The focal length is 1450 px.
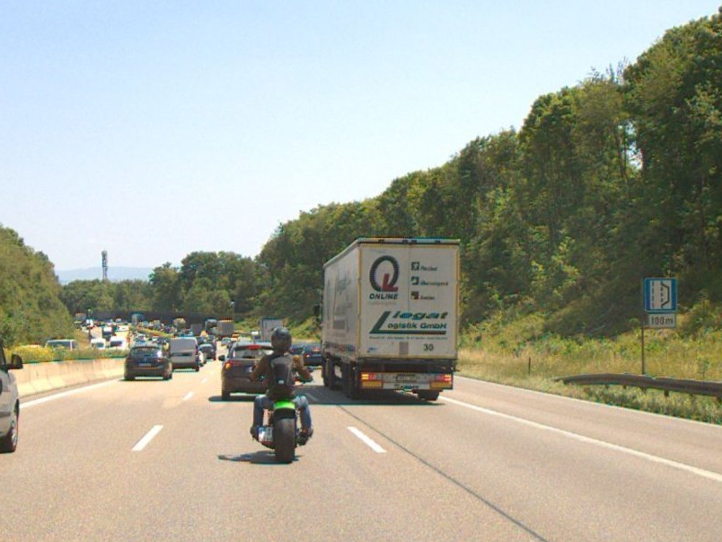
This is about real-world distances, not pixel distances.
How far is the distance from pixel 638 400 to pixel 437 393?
5.34m

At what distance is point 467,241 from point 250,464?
19247mm

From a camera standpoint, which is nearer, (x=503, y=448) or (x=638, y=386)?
(x=503, y=448)

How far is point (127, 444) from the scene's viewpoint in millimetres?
20833

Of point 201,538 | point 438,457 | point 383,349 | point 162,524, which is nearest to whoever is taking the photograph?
point 201,538

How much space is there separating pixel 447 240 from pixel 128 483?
70.8 ft

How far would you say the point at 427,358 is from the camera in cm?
3606

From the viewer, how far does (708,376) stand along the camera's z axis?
35.9 m

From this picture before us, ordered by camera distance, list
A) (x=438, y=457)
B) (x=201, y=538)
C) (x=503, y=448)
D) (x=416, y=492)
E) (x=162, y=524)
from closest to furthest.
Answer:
(x=201, y=538)
(x=162, y=524)
(x=416, y=492)
(x=438, y=457)
(x=503, y=448)

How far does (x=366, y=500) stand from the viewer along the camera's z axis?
1383cm

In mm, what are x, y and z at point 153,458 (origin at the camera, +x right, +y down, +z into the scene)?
(-2657, 2278, 18318)

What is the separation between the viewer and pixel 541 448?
20.8 meters

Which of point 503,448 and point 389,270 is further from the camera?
point 389,270

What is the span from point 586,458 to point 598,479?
277 cm

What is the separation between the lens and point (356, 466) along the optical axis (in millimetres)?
17473

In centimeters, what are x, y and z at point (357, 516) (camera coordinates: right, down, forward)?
(-2, 203, 1251)

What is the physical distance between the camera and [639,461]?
62.4 ft

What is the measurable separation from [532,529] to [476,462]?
6758 mm

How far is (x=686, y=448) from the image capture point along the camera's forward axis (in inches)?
855

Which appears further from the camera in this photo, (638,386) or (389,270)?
(638,386)

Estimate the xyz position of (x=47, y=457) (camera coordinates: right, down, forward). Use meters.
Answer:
(-3.98, 2.26, 18.16)

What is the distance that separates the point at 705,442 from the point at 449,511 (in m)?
10.8

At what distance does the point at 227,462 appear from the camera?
18.0 metres
